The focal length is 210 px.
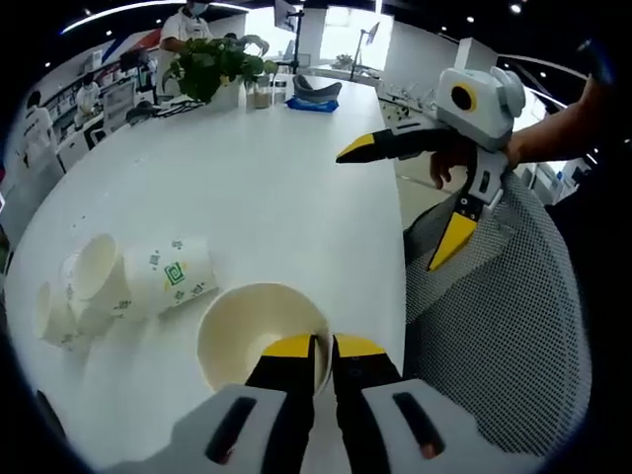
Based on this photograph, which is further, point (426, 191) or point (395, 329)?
point (426, 191)

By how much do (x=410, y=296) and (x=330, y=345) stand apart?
194mm

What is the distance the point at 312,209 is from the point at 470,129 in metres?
0.227

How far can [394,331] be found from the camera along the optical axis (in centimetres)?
19.5

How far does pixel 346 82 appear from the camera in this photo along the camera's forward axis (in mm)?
1318

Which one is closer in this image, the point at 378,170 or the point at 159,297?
the point at 159,297

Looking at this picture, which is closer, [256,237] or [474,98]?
[474,98]

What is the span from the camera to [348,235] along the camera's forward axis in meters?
0.273

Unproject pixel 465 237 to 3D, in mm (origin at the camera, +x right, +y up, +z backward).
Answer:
(111, -1, -132)

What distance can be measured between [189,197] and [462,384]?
445mm

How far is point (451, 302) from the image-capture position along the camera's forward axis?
8.23 inches

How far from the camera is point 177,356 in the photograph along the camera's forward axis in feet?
0.472

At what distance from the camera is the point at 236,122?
0.499 meters

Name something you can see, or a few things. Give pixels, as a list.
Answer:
- leafy green potted plant [212,64]

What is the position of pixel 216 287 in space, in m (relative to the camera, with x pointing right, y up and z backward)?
(-0.111, -0.055, -0.201)

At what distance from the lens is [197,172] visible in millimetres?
328

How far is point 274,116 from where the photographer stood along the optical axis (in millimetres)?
552

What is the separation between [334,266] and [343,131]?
1.379 feet
